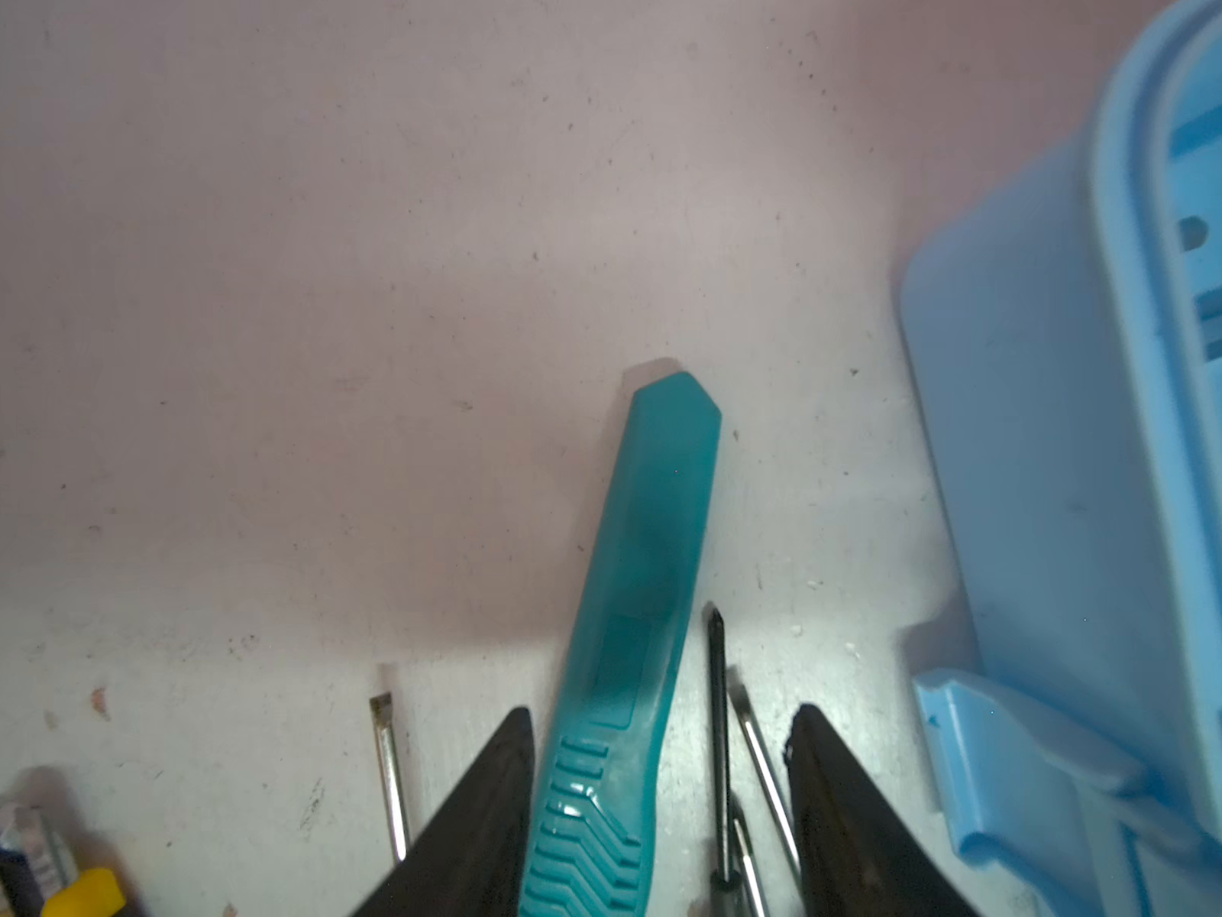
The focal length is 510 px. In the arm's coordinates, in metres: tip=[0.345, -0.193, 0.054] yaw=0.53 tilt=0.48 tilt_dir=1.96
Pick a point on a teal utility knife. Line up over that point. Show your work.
Teal utility knife: pixel (632, 620)
Where the gripper would land: (643, 674)
Offset right in the image ≈ -0.003 m
Offset up in the image ≈ 0.013 m
Image right, in the arm's axes = (cos(yaw), sin(yaw)) = (cos(0.53), sin(0.53)) = (0.863, 0.506)
Image up, in the arm's axes = (-sin(yaw), cos(yaw)) = (-0.506, 0.863)
Move = offset right × image right + offset up × image up = -0.003 × (0.863, 0.506) + 0.013 × (-0.506, 0.863) = (-0.009, 0.010) m
Target = tip + move = (0.345, -0.193) + (-0.009, 0.010) = (0.336, -0.183) m
Length of the move = √((-0.009)² + 0.010²) = 0.013 m
Lined up before moving (within 0.02 m)? 0.013 < 0.02, so yes
